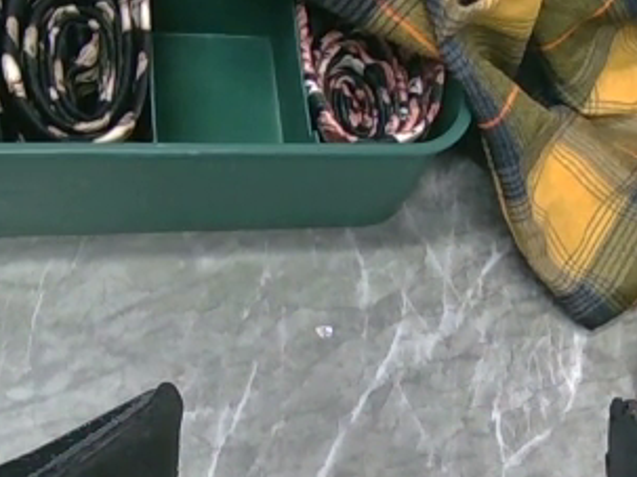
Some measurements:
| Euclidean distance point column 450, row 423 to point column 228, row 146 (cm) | 15.6 |
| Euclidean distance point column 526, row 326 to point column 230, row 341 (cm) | 13.9 |
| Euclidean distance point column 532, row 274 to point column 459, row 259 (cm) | 3.8 |
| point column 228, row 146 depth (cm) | 30.7 |
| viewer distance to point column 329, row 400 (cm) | 35.7 |
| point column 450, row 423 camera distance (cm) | 36.0 |
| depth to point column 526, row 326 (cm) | 38.6 |
